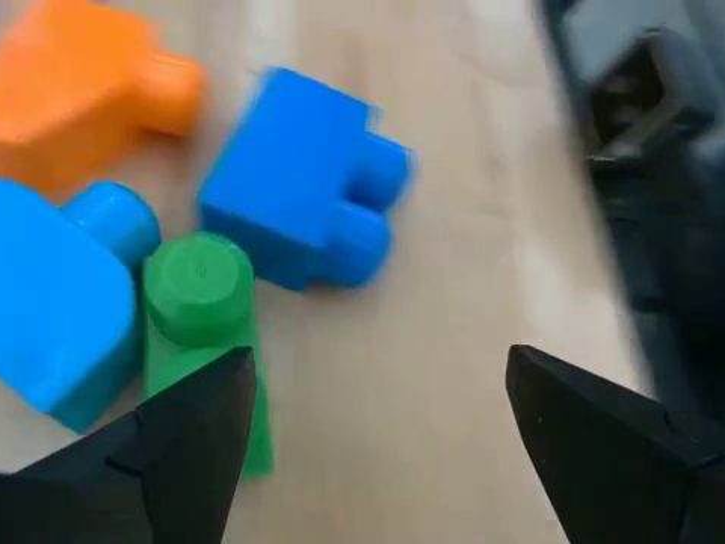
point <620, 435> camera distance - 7.2 centimeters
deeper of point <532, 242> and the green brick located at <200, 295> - point <532, 242>
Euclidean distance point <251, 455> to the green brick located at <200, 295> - 4.4 centimeters
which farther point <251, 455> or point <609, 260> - point <609, 260>
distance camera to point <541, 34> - 24.1 centimeters
